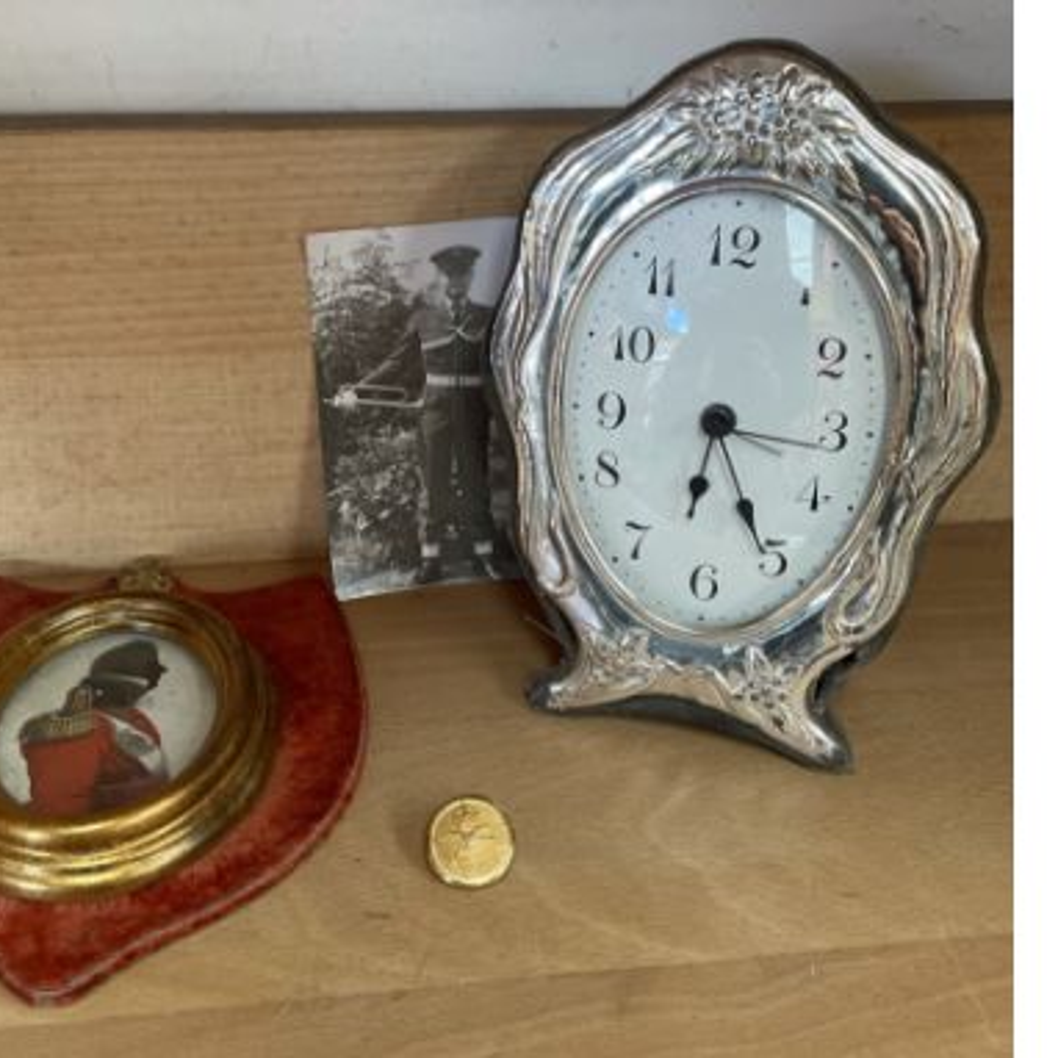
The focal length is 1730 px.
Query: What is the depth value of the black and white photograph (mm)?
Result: approximately 525 millimeters
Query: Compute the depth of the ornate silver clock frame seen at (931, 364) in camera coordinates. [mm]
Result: approximately 450 millimeters
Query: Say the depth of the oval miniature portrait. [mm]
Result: approximately 479 millimeters
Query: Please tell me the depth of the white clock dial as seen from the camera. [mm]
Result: approximately 469 millimeters
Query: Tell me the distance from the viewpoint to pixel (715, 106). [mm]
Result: approximately 447 millimeters
